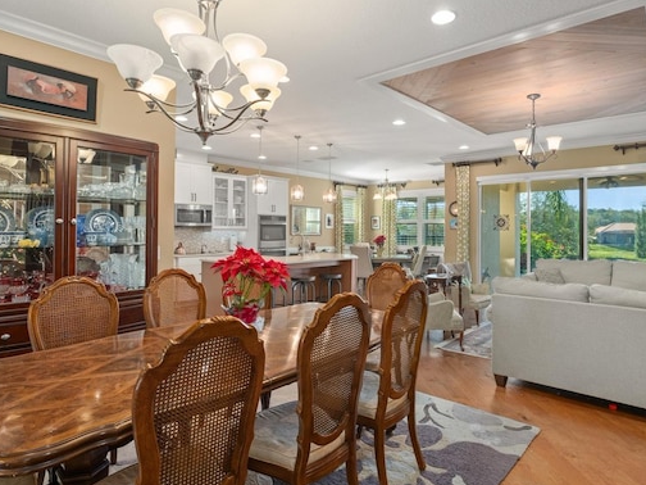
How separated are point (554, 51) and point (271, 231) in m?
5.98

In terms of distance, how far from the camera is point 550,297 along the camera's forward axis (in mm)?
3177

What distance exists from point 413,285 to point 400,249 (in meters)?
8.50

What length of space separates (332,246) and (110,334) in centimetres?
765

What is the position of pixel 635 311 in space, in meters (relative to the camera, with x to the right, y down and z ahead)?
(2.21, 0.49, 2.72)

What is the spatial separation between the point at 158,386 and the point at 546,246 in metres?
6.93

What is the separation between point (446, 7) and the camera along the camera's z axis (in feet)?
7.88

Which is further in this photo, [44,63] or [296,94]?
[296,94]

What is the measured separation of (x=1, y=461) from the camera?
3.47 feet

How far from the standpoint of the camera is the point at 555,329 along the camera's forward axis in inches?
121

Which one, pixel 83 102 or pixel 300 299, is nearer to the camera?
pixel 83 102

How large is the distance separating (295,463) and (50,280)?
226cm

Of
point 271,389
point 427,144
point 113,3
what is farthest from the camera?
point 427,144

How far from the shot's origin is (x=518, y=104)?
14.2 ft

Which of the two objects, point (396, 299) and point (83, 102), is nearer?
point (396, 299)

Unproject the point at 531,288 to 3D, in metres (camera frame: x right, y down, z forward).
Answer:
(1.76, 0.38, 3.31)

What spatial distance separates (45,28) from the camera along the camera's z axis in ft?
9.29

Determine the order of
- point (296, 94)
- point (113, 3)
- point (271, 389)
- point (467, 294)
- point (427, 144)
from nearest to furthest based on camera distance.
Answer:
point (271, 389)
point (113, 3)
point (296, 94)
point (467, 294)
point (427, 144)

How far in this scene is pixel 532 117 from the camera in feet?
15.4

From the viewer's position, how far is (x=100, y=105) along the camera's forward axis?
3.15m

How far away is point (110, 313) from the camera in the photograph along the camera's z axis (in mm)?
2349

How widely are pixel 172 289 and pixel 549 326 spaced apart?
2815 mm

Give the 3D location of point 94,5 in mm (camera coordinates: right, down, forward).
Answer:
(-1372, -1428, 2550)
